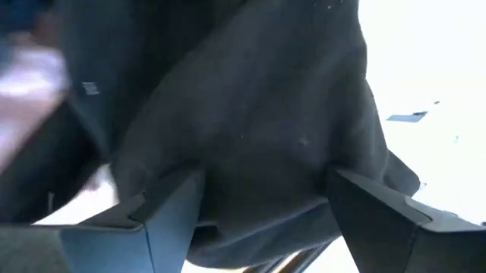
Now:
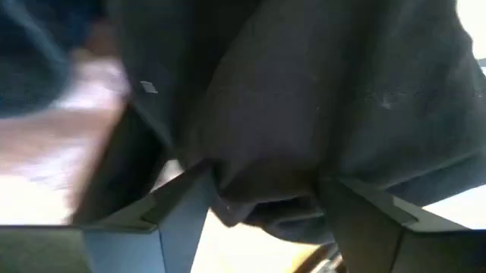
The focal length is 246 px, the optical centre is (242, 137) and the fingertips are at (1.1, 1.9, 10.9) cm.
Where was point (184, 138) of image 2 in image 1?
[121, 141]
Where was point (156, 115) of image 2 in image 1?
[95, 116]
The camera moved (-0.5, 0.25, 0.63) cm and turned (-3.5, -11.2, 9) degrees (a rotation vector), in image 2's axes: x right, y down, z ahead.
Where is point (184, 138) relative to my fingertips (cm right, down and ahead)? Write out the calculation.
Match in image 1: (121, 141)
Lens distortion: small
Corrected for the turn = (121, 141) rotated by (3.5, 11.2, -9) degrees = (177, 140)
Disparity in x = 177 - 184 = -7 px, too small to triangulate
Depth: about 12.8 cm
Right of the camera = (x - centre x) * depth / focal length = (184 - 242) * 12.8 / 246 = -3.0 cm
Down from the camera = (y - centre y) * depth / focal length = (138 - 137) * 12.8 / 246 = 0.1 cm
From the fingertips = (right, down, depth) - fingertips = (-3.0, 0.1, 12.8) - (1.1, 1.9, 10.9) = (-4.1, -1.8, 1.9) cm
Would the fingertips close on that exact spot? no
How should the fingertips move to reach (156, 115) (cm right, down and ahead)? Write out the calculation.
Match in image 1: (95, 116)
Lens distortion: small
Corrected for the turn = (95, 116) rotated by (3.5, 11.2, -9) degrees = (151, 121)
Disparity in y = 121 - 115 = 6 px, too small to triangulate
Depth: about 13.0 cm
Right of the camera = (x - centre x) * depth / focal length = (156 - 242) * 13.0 / 246 = -4.5 cm
Down from the camera = (y - centre y) * depth / focal length = (115 - 137) * 13.0 / 246 = -1.2 cm
From the fingertips = (right, down, depth) - fingertips = (-4.5, -1.2, 13.0) - (1.1, 1.9, 10.9) = (-5.6, -3.1, 2.1) cm
Would the fingertips close on that exact spot? no
